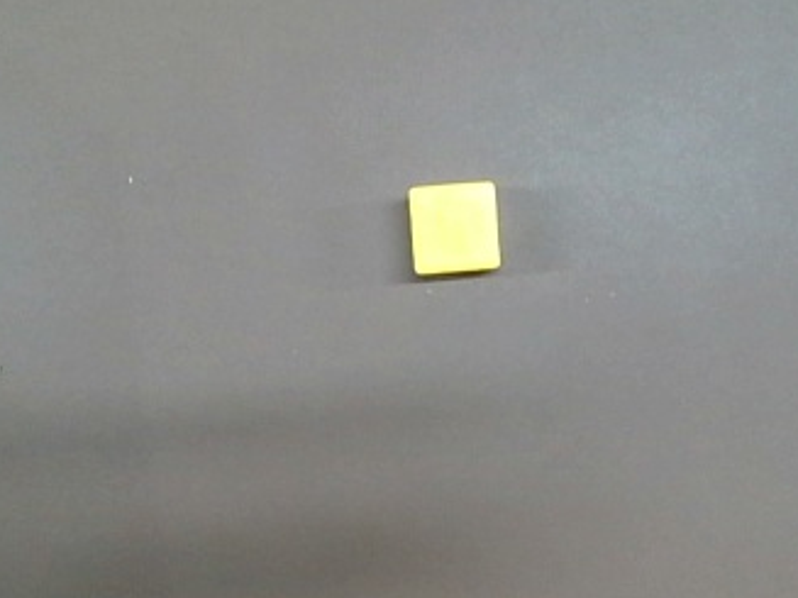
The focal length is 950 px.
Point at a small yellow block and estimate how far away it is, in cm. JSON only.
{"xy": [455, 235], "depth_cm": 55.2}
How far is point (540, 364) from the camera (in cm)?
60.2
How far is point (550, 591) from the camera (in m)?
0.623
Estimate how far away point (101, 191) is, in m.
0.600
